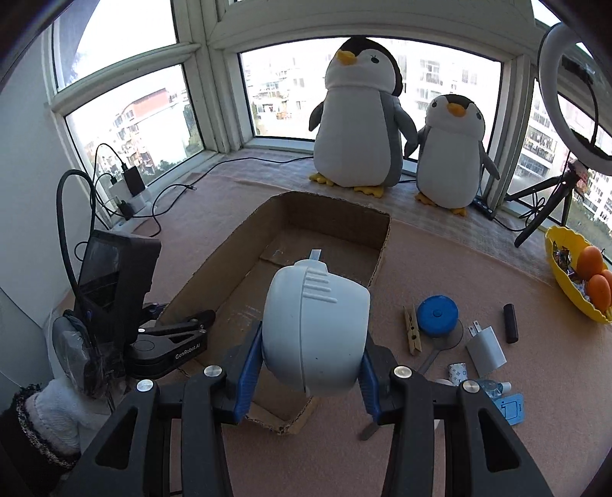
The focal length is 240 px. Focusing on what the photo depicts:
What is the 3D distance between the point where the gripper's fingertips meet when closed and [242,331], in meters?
0.148

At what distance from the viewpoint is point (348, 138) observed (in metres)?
0.367

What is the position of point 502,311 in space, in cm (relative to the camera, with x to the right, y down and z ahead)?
(26.2, 6.1, 23.3)

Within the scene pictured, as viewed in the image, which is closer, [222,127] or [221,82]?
[221,82]

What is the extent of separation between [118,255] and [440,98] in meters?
0.451

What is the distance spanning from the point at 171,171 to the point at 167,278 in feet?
1.302

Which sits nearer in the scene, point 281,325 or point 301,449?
point 281,325

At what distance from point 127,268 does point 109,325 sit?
0.132 ft

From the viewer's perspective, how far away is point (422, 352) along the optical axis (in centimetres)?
22.0

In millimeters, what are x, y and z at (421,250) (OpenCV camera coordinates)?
(165, -22, 315)

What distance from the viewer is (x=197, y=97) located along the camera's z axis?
48.9 centimetres

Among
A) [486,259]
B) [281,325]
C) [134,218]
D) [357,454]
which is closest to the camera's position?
[281,325]

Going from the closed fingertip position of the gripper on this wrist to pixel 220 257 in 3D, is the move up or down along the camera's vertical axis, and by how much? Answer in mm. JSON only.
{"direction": "up", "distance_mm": 46}

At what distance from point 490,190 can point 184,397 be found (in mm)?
543

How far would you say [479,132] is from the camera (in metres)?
0.256

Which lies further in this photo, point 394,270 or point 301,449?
point 394,270

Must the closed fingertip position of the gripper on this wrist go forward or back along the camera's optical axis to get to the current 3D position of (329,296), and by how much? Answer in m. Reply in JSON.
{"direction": "back", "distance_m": 0.028}

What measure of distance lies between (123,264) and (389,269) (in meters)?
0.289

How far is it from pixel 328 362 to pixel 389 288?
21.0 cm

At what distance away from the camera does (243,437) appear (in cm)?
17.9

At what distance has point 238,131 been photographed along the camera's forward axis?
60.0 cm

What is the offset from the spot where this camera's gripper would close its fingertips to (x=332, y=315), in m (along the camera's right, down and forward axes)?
(0.010, -0.016, -0.033)

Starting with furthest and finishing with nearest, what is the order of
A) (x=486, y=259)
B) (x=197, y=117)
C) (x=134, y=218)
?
(x=197, y=117) → (x=134, y=218) → (x=486, y=259)

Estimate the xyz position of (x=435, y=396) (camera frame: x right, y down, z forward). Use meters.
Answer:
(0.045, 0.046, 0.065)

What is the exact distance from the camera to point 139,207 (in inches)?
16.69

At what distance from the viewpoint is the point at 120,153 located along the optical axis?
1.279ft

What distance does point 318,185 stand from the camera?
453 millimetres
